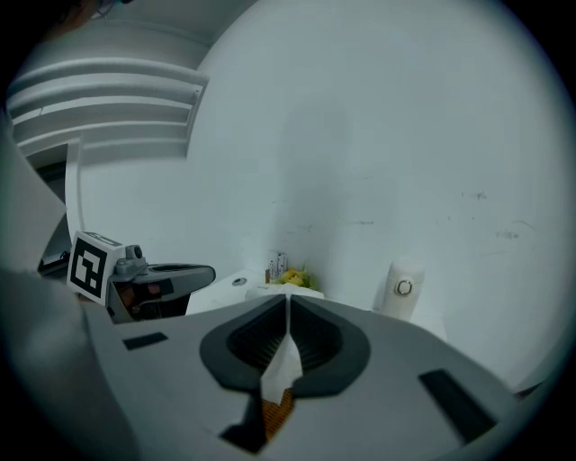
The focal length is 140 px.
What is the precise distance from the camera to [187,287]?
137mm

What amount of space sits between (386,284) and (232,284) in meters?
0.554

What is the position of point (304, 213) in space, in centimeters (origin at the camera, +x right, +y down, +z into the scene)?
(4.8, -4.3, 39.3)

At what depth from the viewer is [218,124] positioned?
0.599 m

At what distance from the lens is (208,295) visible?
46.5 cm

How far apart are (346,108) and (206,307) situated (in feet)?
2.401

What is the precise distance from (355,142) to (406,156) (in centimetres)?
11.7

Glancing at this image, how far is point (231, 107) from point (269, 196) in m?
0.526

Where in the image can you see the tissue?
[283, 365]

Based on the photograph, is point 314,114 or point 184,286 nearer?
point 184,286

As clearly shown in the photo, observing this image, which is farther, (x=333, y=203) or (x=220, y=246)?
(x=220, y=246)

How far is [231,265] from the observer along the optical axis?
0.754 metres

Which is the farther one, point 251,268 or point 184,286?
point 251,268

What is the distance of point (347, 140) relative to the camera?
274 mm

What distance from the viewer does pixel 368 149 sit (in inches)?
9.93

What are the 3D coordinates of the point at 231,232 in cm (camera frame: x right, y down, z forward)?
(-29.4, 2.2, 67.5)

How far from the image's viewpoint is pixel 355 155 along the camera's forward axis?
0.272 metres

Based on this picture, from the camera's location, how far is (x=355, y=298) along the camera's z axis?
33.5cm
